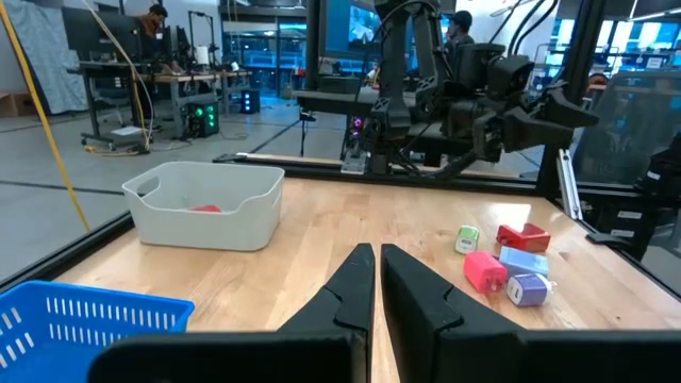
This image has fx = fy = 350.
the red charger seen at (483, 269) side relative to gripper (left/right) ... Right.
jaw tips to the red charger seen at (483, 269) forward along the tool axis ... 266 millimetres.
